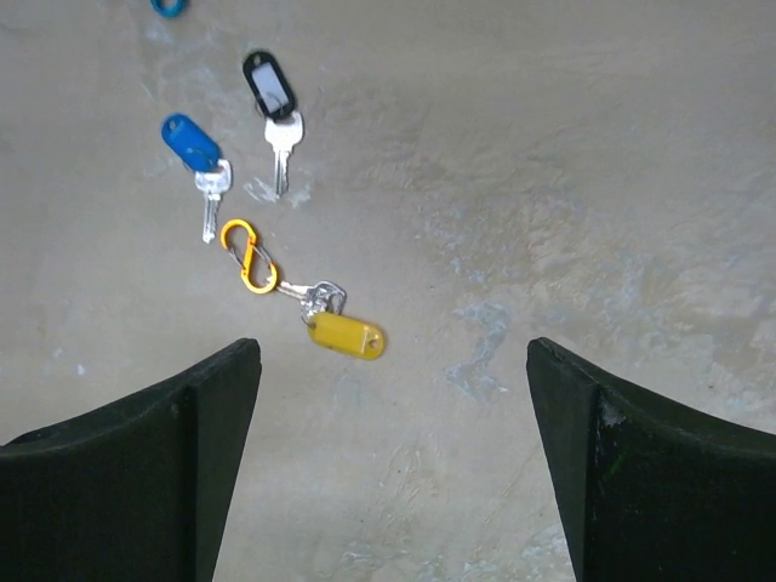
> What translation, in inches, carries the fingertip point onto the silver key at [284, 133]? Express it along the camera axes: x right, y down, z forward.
(-2.7, -4.7, 5.8)
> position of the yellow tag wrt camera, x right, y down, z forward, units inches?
(-0.9, 1.0, 11.3)
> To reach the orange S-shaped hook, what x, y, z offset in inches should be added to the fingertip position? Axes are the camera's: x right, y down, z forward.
(-3.4, -1.8, 5.8)
